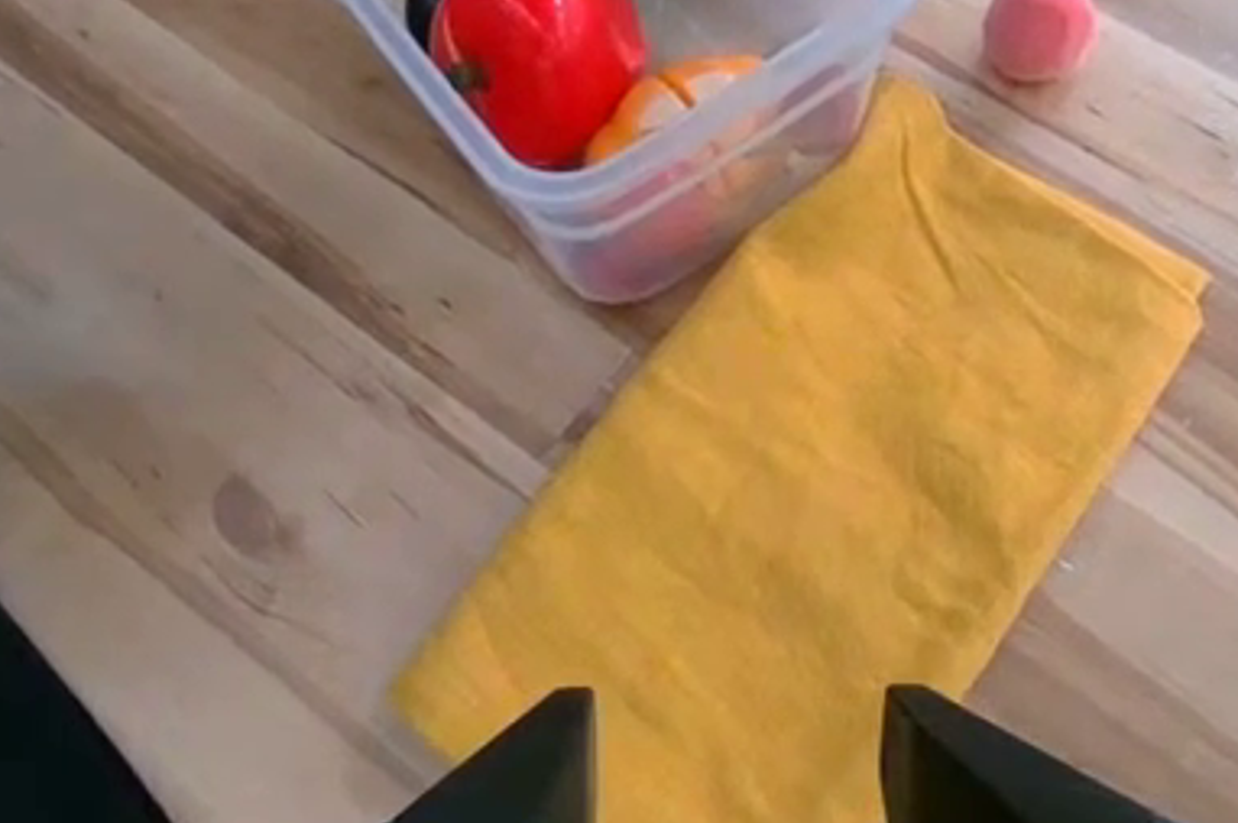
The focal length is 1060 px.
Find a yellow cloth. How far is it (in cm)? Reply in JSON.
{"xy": [844, 500], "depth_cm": 28.3}
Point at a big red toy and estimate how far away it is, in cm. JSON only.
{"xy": [542, 46], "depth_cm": 28.6}
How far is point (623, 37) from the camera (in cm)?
30.1
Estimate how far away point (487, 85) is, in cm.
29.0
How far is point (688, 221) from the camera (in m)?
0.276
